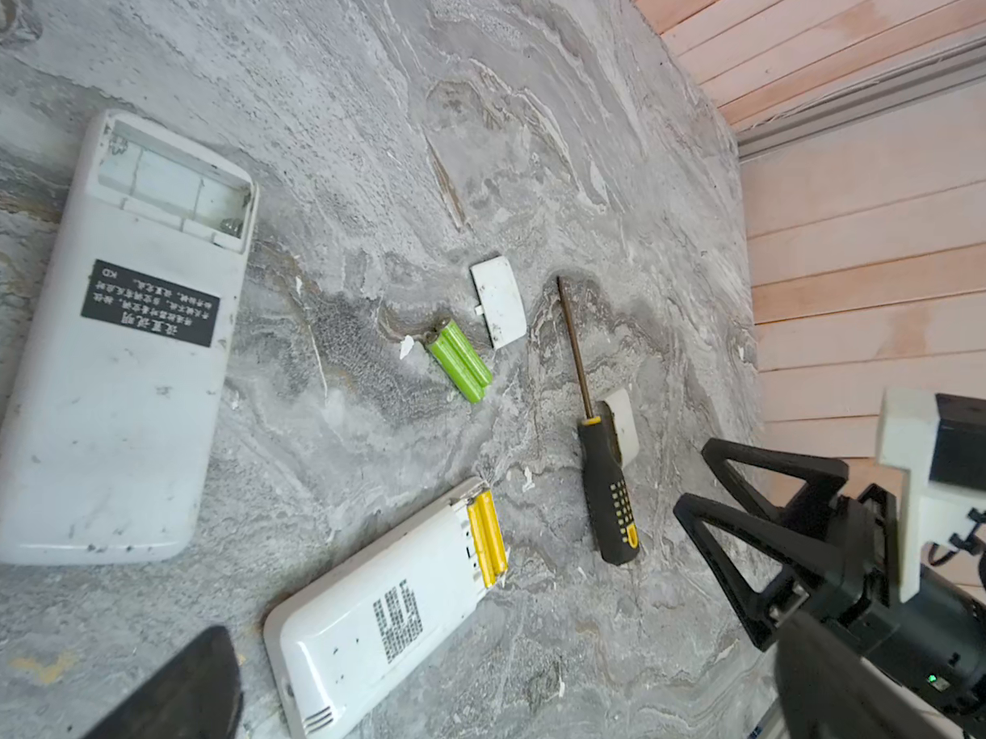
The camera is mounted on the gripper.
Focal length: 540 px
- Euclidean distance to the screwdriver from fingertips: 29.0 cm
